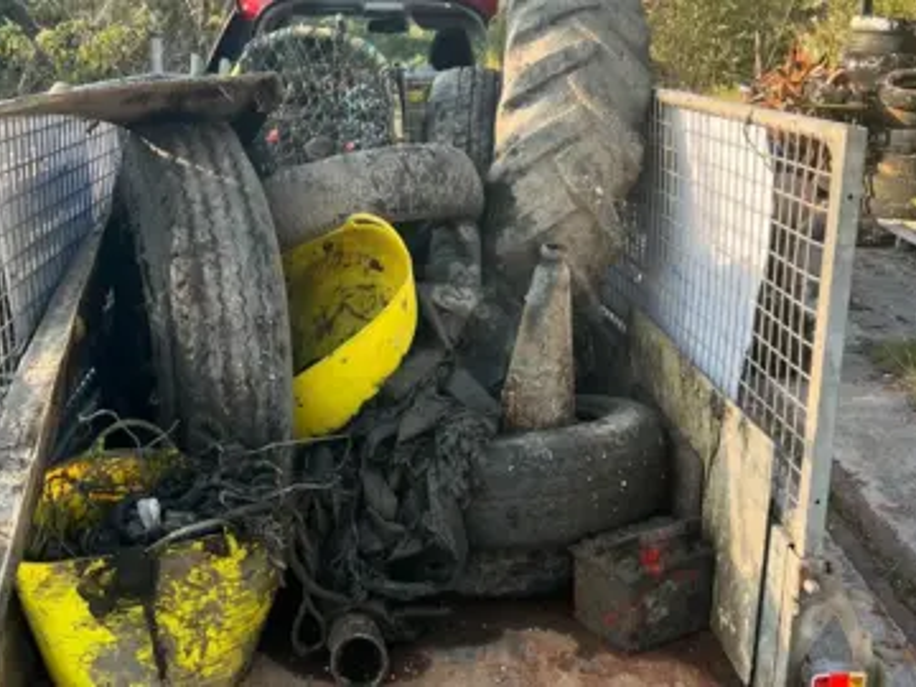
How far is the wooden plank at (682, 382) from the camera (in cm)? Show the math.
Endpoints: (636, 310), (707, 473)
Real span ~ 39.2 cm
Span in pixels = sqrt((707 - 636)**2 + (473 - 310)**2) = 178 px
Focal length ~ 1130 px
Depth = focal length * real span / span in pixels = 1130 * 39.2 / 178 = 248.9 cm
